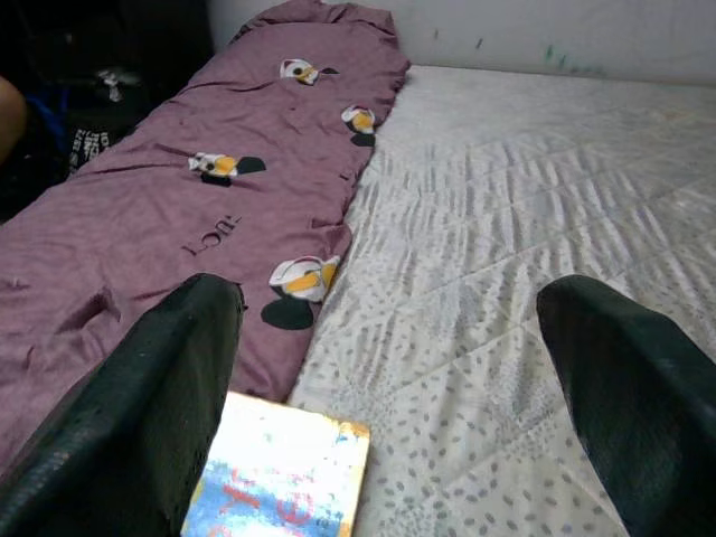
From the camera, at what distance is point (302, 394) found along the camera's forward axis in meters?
0.432

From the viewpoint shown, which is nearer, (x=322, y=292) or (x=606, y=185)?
(x=322, y=292)

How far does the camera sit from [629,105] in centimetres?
104.0

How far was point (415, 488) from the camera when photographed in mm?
362

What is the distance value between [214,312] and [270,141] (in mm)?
793

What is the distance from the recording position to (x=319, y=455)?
35.5cm

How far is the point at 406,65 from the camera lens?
3.635ft

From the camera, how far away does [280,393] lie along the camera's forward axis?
0.415 m

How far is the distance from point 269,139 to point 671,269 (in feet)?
2.165

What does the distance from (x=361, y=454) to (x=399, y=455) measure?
0.043m

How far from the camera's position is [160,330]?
0.071 meters

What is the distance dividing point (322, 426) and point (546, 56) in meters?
1.203

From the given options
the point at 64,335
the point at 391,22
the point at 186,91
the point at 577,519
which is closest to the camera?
the point at 577,519

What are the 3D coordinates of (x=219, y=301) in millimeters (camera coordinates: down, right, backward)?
(7, -26, -88)

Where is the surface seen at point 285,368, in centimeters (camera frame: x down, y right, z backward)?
(9.9, -6.9, -43.6)

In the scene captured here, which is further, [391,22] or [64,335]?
[391,22]

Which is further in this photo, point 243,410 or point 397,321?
point 397,321

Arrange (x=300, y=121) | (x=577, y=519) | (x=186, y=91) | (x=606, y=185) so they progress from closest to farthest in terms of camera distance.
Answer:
(x=577, y=519), (x=606, y=185), (x=300, y=121), (x=186, y=91)

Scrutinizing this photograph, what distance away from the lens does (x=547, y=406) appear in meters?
0.419

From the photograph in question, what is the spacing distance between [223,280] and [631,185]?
824 mm

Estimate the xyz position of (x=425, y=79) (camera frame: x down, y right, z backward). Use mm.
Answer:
(-473, 173, -1167)

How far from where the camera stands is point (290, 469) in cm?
34.7

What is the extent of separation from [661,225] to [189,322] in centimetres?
75.2
